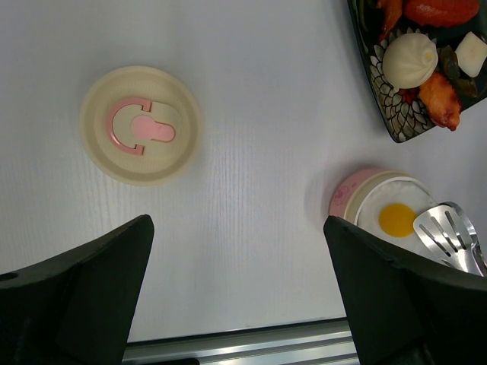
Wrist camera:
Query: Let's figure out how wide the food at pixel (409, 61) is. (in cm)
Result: about 6 cm
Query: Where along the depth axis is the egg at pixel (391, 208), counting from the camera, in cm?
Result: about 33 cm
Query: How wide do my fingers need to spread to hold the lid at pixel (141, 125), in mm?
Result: about 111 mm
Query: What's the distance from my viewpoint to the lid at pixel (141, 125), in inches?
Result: about 11 in
